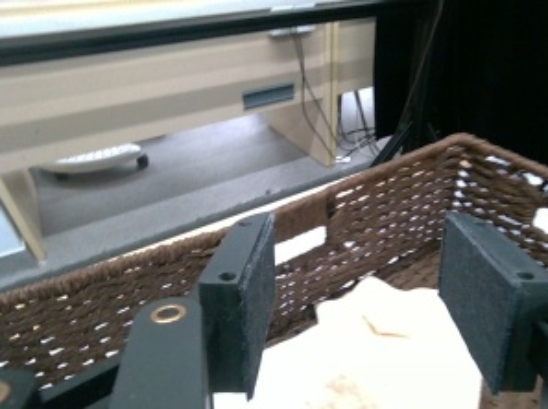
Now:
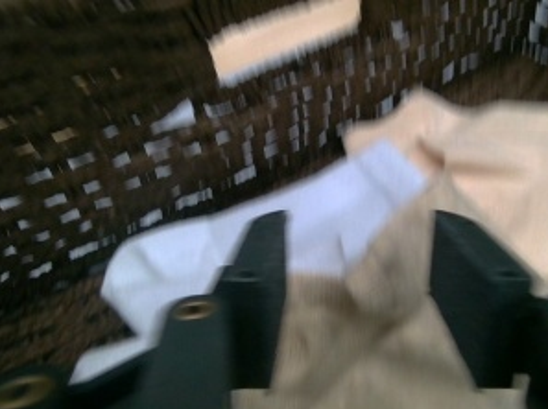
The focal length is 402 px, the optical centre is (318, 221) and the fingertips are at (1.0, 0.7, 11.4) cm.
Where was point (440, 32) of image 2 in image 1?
[381, 243]
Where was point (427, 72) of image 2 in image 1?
[375, 265]
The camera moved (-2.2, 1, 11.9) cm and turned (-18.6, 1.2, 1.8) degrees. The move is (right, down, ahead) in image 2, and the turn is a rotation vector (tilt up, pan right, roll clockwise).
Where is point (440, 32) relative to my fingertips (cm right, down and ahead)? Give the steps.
Same point in image 1: (381, 243)
Lens distortion: small
Corrected for the turn = (381, 243) rotated by (18.6, -1.2, -1.8) degrees = (373, 108)
Disparity in y = 108 − 32 = 76 px
Pixels from centre = 108 − 221 = -113 px
Depth = (focal length × move down − pixels from centre × move ahead) / disparity = (402 × 1 − (-113) × 11.9) / 76 = (402 − (-1344.7)) / 76 = 1746.7 / 76 = 23.0 cm
Right of the camera = (x − centre x) × depth / focal length = (440 − 318) × 23.0 / 402 = 7.0 cm
Down from the camera = (y − centre y) × depth / focal length = (32 − 221) × 23.0 / 402 = -10.8 cm
From the fingertips = (right, down, depth) − fingertips = (7.0, -10.8, 23.0) − (1.0, 0.7, 11.4) = (6.0, -11.5, 11.6) cm
Is that point where the fingertips would close? no
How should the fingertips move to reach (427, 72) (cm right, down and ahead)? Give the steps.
Same point in image 1: (375, 265)
Lens distortion: small
Corrected for the turn = (375, 265) rotated by (18.6, -1.2, -1.8) degrees = (367, 131)
Disparity in x = 367 − 427 = -60 px
Pixels from centre = 367 − 318 = 49 px
Depth = (focal length × move right − pixels from centre × move ahead) / disparity = (402 × (-2.2) − 49 × 11.9) / (-60) = (-884.4 − 583.1) / (-60) = -1467.5 / (-60) = 24.5 cm
Right of the camera = (x − centre x) × depth / focal length = (427 − 318) × 24.5 / 402 = 6.6 cm
Down from the camera = (y − centre y) × depth / focal length = (72 − 221) × 24.5 / 402 = -9.1 cm
From the fingertips = (right, down, depth) − fingertips = (6.6, -9.1, 24.5) − (1.0, 0.7, 11.4) = (5.6, -9.8, 13.1) cm
Is that point where the fingertips would close? no
